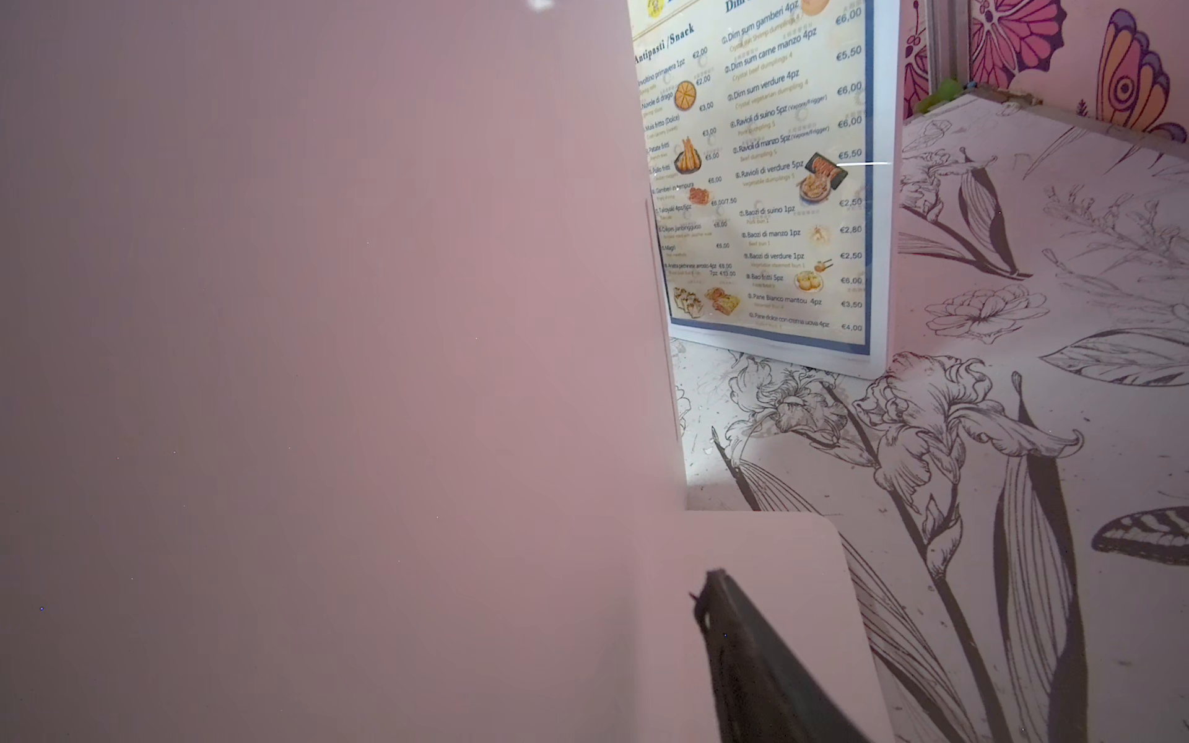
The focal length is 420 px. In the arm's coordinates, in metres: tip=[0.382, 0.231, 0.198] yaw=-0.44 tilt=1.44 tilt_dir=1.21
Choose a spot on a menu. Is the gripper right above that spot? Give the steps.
Menu: at (753, 73)
Going straight down, the gripper lands: below the picture
Gap right in the picture ≈ 0.142 m
Gap up in the picture ≈ 0.310 m
Picture right, in the arm's axes = (cos(yaw), sin(yaw)) = (cos(-0.44), sin(-0.44)) = (0.905, -0.426)
Picture up, in the arm's axes = (-sin(yaw), cos(yaw)) = (0.426, 0.905)
Move = gap right × picture right + gap up × picture up = 0.142 × (0.905, -0.426) + 0.310 × (0.426, 0.905) = (0.261, 0.220) m
Target = tip + move = (0.382, 0.231) + (0.261, 0.220) = (0.643, 0.451) m
Distance to move = √(0.261² + 0.220²) = 0.341 m
Lined up (within 0.02 m)? 0.341 ≥ 0.02, so no
